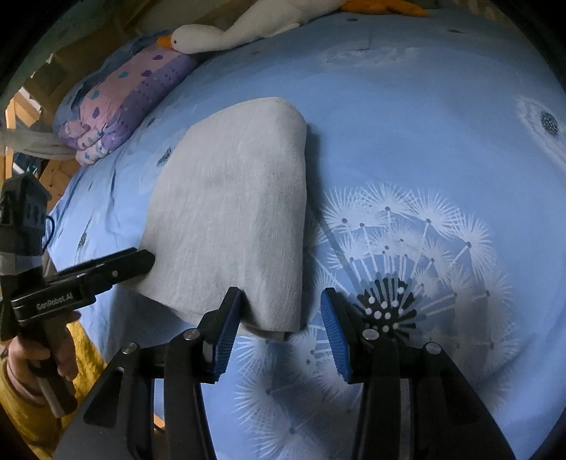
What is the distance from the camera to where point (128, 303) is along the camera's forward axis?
0.188 metres

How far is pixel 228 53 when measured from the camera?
0.596m

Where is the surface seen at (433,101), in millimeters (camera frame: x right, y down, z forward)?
(156, -140, 153)

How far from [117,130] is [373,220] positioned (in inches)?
31.67

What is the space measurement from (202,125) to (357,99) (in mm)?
168

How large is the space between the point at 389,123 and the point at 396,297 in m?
0.151

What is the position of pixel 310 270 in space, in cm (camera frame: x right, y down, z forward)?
(1.6, 2.1, 13.3)

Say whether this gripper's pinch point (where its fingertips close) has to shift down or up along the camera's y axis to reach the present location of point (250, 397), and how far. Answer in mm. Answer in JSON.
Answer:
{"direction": "down", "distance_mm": 64}

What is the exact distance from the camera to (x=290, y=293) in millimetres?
115

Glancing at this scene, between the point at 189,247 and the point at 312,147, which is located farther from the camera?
the point at 312,147

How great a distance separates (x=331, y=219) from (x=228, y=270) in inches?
2.91

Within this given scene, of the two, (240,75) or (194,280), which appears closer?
(194,280)

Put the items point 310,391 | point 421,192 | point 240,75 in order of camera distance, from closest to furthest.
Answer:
point 310,391 < point 421,192 < point 240,75

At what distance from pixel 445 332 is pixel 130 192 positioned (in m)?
0.449

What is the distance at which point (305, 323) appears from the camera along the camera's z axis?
0.392ft

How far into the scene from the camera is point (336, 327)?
0.275 feet

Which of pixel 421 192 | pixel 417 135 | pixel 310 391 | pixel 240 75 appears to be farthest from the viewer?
pixel 240 75

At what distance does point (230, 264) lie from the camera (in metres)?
0.121

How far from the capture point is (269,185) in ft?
0.417

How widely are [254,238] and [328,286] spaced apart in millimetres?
51

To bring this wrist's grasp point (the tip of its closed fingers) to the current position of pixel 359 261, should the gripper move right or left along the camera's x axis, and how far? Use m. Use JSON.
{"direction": "right", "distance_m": 0.044}

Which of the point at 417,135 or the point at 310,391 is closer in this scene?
the point at 310,391

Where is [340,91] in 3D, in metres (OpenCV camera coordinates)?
(0.066, -0.170, 0.209)

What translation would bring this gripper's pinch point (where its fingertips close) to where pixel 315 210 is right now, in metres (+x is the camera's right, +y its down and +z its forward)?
(0.021, -0.055, 0.021)

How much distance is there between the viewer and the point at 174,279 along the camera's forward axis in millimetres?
132

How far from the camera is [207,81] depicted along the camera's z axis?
18.13 inches

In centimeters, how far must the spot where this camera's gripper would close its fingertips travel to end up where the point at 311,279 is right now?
1.9
